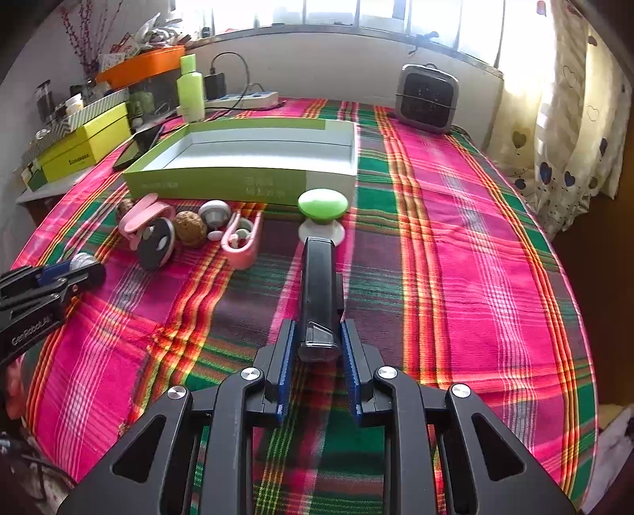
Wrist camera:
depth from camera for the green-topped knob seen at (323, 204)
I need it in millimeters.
About 156 millimeters
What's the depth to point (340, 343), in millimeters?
About 106 millimeters
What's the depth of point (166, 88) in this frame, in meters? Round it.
About 0.47 meters
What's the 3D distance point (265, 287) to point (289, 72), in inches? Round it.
About 26 inches
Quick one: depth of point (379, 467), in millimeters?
About 84 millimeters
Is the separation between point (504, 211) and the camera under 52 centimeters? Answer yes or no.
Yes
